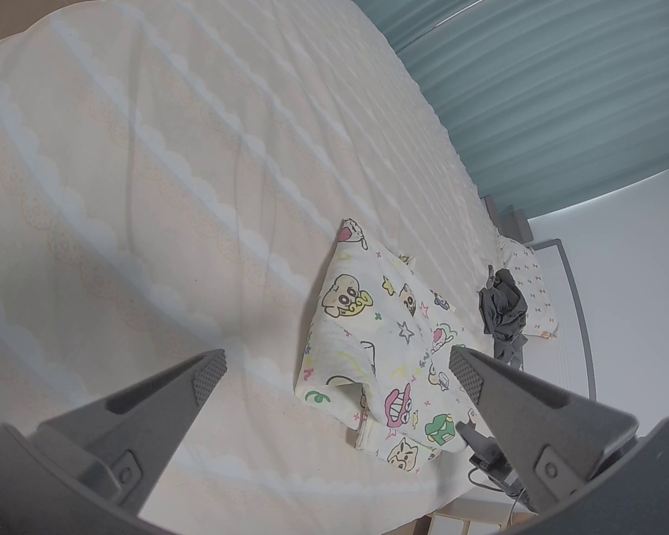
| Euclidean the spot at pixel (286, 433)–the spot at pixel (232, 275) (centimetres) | 12.9 |
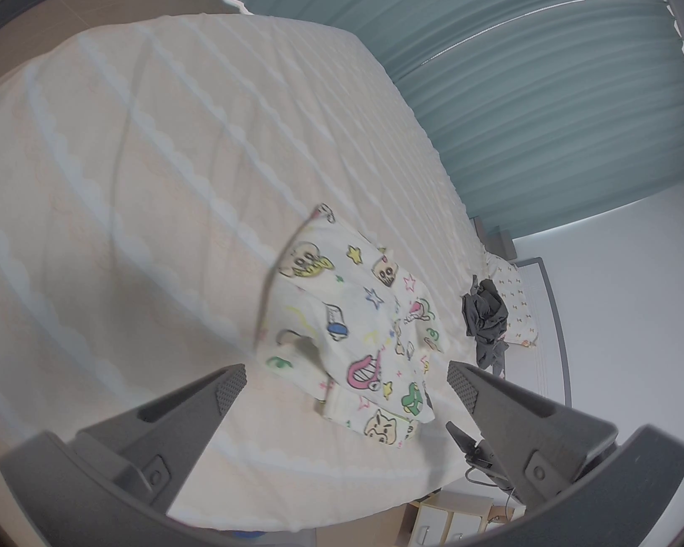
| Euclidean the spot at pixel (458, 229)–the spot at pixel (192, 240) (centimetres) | 99.1 |
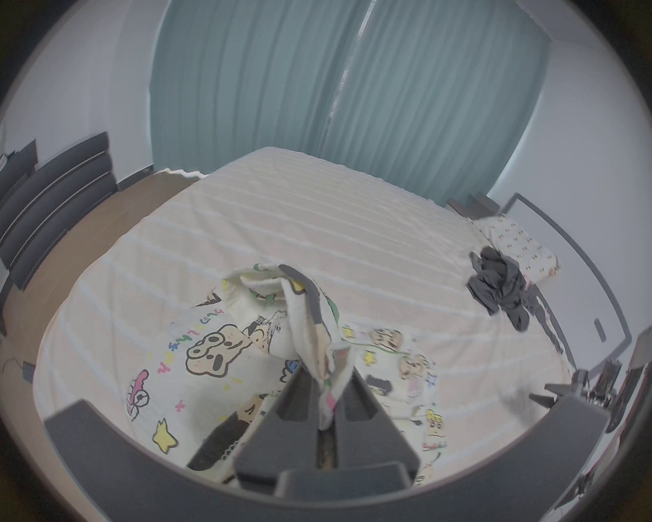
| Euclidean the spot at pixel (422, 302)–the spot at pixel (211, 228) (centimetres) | 50.6 |
